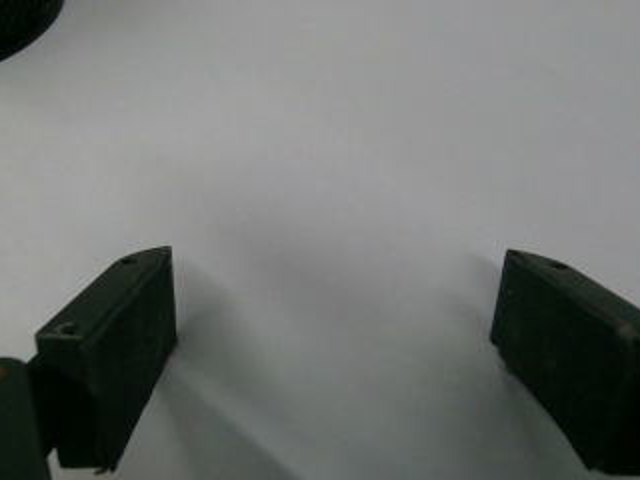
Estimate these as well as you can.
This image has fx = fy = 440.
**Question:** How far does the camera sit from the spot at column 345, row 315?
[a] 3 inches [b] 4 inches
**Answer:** b

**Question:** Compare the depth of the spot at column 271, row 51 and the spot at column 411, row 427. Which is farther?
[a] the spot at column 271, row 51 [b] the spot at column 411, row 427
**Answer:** a

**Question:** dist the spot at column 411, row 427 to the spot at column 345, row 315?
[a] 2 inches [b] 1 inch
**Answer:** b

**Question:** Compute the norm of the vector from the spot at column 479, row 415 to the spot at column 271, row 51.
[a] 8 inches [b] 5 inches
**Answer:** b

